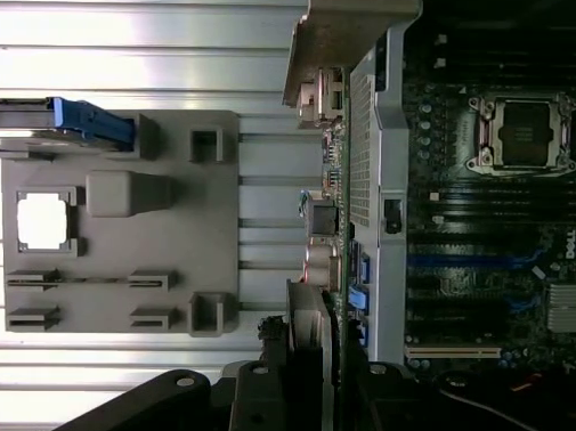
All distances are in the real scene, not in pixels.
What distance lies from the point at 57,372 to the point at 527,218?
0.467m

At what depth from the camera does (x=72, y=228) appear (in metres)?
0.414

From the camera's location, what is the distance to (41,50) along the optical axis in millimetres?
413

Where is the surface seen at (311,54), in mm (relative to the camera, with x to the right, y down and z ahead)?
(7, -46, 127)

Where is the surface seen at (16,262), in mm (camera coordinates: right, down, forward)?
(-253, 44, 414)

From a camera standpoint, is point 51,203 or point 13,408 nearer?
point 51,203

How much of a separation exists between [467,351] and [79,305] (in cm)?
36.0

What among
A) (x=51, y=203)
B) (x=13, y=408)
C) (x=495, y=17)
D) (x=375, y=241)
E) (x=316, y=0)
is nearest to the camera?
(x=316, y=0)

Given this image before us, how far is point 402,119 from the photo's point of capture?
0.848ft

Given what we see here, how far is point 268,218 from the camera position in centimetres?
42.4

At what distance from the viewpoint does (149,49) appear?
41.3 cm

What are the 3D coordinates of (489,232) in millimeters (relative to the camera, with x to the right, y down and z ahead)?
(184, 15, 409)

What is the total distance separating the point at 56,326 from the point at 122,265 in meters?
0.086

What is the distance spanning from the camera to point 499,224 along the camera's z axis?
409 millimetres

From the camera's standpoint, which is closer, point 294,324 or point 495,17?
point 294,324

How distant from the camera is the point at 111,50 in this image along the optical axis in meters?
0.413

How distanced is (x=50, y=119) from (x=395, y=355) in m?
0.245

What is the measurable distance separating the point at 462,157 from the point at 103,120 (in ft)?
0.990

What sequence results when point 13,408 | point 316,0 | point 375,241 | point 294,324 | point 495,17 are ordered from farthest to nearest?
point 13,408, point 495,17, point 375,241, point 294,324, point 316,0

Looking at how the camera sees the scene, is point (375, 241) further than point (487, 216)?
No

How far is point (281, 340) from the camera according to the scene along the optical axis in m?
0.133

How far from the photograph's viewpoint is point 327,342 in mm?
126

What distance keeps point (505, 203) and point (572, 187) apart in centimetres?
6.3
